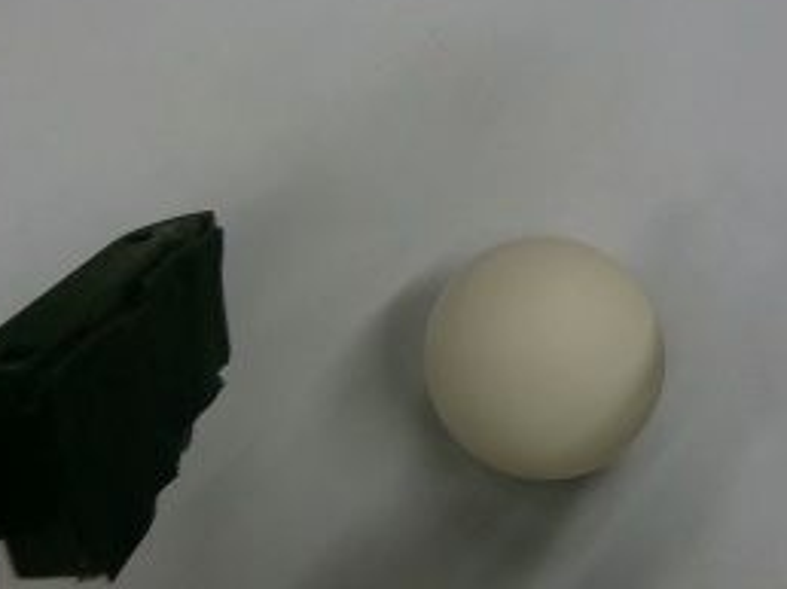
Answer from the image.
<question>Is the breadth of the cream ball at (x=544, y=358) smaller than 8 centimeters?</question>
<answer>yep</answer>
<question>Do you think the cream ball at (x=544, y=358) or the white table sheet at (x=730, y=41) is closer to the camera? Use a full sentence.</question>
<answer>Between the white table sheet at (x=730, y=41) and the cream ball at (x=544, y=358), the nearer to the camera turns out to be the cream ball.</answer>
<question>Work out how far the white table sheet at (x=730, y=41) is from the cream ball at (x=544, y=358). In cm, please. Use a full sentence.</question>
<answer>The estimated distance from the cream ball at (x=544, y=358) to the white table sheet at (x=730, y=41) is 12 centimeters.</answer>
